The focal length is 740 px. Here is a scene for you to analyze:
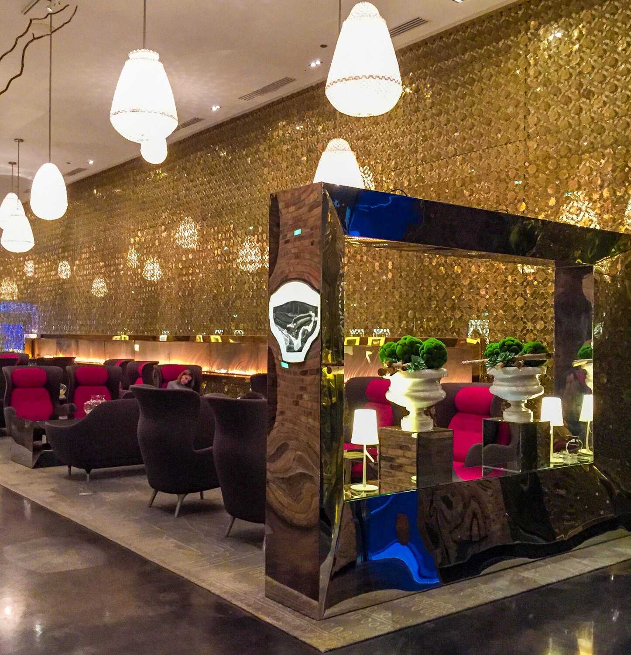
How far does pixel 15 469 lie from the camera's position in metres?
7.85

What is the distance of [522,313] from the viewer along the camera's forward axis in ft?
23.0

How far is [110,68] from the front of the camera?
29.9ft

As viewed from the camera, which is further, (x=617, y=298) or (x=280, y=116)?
(x=280, y=116)

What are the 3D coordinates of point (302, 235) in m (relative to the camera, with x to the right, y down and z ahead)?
(-0.07, -0.47, 3.79)

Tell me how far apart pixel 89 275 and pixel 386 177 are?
910 cm

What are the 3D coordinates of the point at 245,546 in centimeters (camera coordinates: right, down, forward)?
(-47, 147, 500)

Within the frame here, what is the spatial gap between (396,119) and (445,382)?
3.22m

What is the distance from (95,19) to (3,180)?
31.1 feet

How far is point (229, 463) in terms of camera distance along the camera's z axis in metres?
5.02

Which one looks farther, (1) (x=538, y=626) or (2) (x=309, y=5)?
(2) (x=309, y=5)

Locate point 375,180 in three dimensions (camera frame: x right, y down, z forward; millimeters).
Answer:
(698, -1708, 8641)

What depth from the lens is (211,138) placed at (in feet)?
39.0

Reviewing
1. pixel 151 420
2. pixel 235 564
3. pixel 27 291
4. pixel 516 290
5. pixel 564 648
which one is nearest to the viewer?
pixel 564 648

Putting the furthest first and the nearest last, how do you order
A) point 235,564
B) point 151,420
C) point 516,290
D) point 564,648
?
point 516,290 → point 151,420 → point 235,564 → point 564,648

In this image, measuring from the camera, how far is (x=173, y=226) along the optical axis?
12844 mm

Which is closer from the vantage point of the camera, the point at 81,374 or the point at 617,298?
the point at 617,298

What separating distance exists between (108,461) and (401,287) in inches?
142

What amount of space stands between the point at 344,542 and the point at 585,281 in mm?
2798

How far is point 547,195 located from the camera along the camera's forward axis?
6.82 m

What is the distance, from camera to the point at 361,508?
378 cm

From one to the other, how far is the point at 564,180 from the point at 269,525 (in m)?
4.38

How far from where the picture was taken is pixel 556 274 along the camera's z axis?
18.0 ft
